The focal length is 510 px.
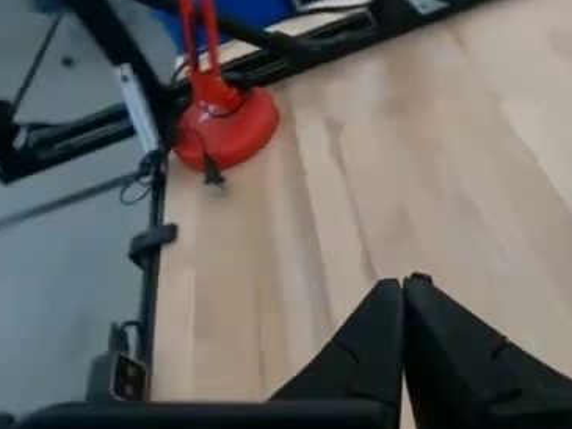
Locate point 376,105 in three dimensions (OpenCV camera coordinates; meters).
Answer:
(0.117, -0.138, 0.636)

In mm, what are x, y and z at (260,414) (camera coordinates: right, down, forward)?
(-2, 14, 36)

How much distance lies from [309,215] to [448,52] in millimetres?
301

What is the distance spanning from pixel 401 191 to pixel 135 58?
1.367ft

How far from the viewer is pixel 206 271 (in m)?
0.56

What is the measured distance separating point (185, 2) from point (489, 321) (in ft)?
1.59

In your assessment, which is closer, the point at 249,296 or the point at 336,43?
the point at 249,296

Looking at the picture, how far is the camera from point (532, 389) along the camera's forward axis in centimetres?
5.7

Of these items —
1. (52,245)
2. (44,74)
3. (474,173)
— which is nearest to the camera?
(474,173)

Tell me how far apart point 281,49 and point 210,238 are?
0.987 feet

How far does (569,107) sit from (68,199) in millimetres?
2255

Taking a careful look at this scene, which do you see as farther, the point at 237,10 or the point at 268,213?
the point at 237,10

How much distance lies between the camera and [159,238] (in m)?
0.62

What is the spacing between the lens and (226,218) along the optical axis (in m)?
0.60

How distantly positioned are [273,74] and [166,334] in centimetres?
40.2

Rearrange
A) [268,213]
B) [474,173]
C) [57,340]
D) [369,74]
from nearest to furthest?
[474,173]
[268,213]
[369,74]
[57,340]

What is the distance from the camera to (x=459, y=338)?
0.07 m

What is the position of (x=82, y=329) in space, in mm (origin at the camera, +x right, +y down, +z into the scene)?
(-683, 391, 1814)

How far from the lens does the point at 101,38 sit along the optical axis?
0.69m

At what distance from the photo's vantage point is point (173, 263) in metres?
0.59

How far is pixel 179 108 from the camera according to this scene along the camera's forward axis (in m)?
0.74

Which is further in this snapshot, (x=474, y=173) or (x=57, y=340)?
(x=57, y=340)

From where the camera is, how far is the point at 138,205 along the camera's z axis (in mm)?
685
